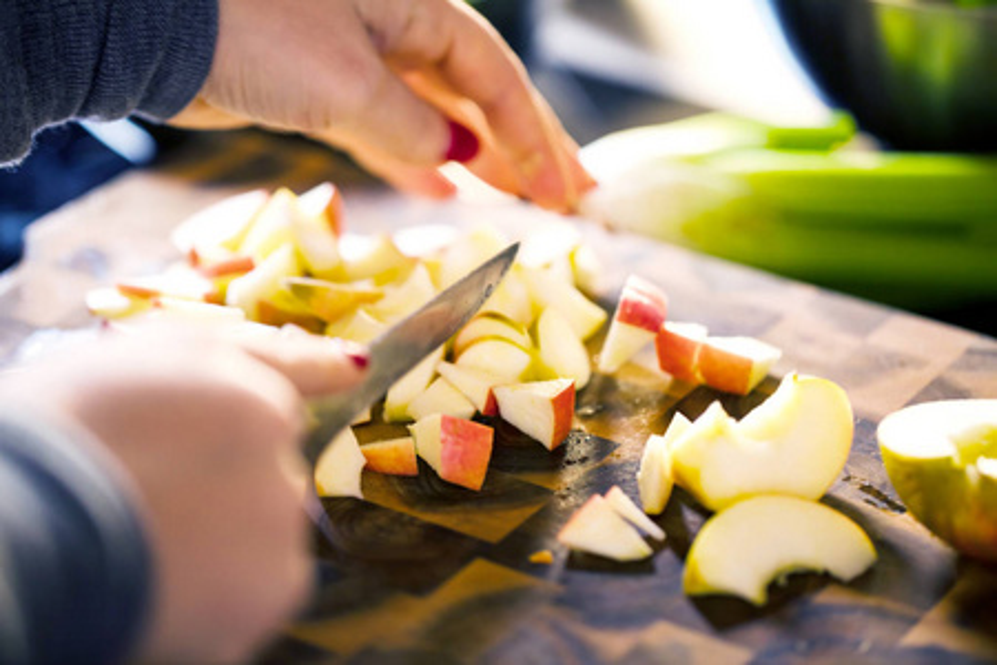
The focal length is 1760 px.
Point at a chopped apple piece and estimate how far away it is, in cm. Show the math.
Pixel: (774, 546)
Opposite edges: (687, 559), (865, 533)
Size in the image = √((865 − 687)² + (559 − 533)²) = 180 px
Physical size ≈ 6.2 cm
Distance from the camera = focal length × physical size ÷ size in the image = 1760 × 6.2 ÷ 180 = 60.6 cm
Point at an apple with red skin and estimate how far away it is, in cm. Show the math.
Pixel: (455, 448)
Opposite edges: (417, 422), (486, 471)
Size in the image = √((486 − 417)² + (471 − 422)²) = 85 px
Physical size ≈ 3.2 cm
Distance from the camera = focal length × physical size ÷ size in the image = 1760 × 3.2 ÷ 85 = 66.3 cm
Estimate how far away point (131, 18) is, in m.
0.720
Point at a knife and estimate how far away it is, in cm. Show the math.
Pixel: (399, 362)
Opposite edges: (306, 508), (517, 242)
Size in the image = √((517 − 306)² + (508 − 242)²) = 340 px
Physical size ≈ 12.4 cm
Distance from the camera = focal length × physical size ÷ size in the image = 1760 × 12.4 ÷ 340 = 64.2 cm
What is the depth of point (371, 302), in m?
0.765
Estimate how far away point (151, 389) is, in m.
0.480
